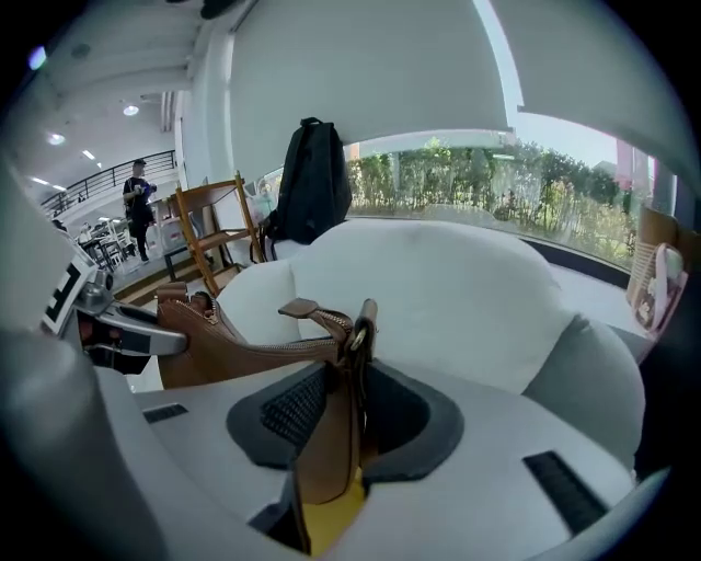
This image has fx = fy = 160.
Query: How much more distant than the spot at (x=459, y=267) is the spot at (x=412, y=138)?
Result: 247 mm
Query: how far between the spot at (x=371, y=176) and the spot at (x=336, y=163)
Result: 203 mm
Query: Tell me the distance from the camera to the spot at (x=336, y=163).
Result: 498 mm
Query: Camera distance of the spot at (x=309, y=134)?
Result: 502 mm
